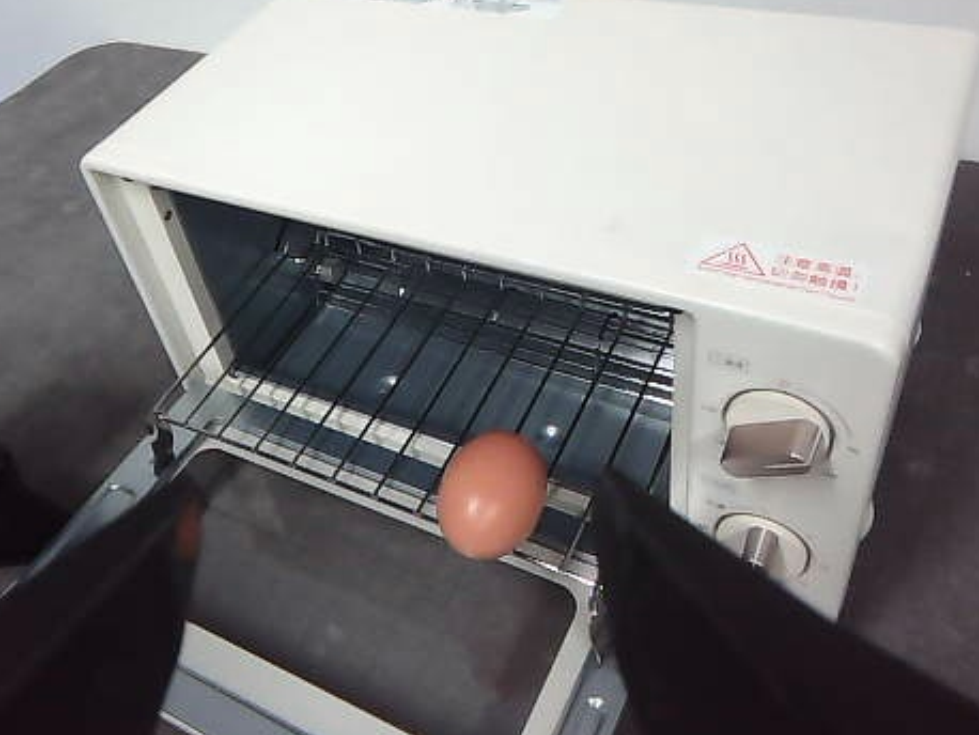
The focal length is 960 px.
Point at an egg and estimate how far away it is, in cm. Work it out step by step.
Position in the image: (492, 490)
Opposite edges: (492, 432), (492, 556)
Size in the image = 556 − 432 = 124 px
Physical size ≈ 5.4 cm
Distance = focal length × physical size ÷ size in the image = 960 × 5.4 ÷ 124 = 41.8 cm
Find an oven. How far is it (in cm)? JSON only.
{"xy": [620, 231], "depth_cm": 36.3}
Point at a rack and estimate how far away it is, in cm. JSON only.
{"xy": [360, 355], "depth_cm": 59.5}
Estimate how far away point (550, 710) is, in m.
0.435
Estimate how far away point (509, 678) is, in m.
0.449
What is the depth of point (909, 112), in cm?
39.0
